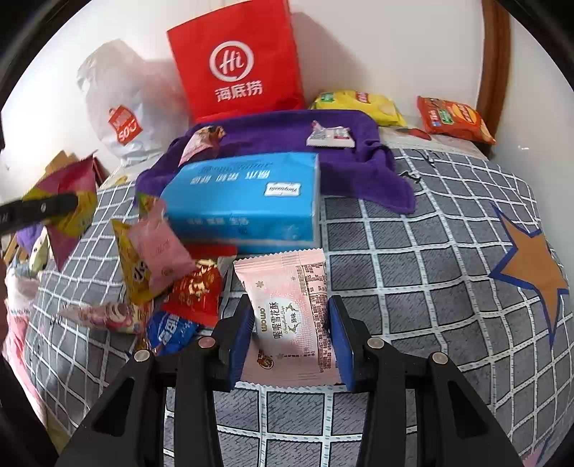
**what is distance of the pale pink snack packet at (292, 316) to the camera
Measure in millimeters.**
104 millimeters, roughly.

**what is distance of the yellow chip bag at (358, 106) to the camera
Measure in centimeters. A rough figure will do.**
Estimated at 34 centimeters.

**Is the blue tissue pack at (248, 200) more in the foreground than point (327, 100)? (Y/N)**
Y

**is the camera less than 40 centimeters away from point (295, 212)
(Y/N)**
Y

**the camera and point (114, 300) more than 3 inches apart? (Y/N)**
Y

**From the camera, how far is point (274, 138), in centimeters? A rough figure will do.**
That's 34 centimeters.

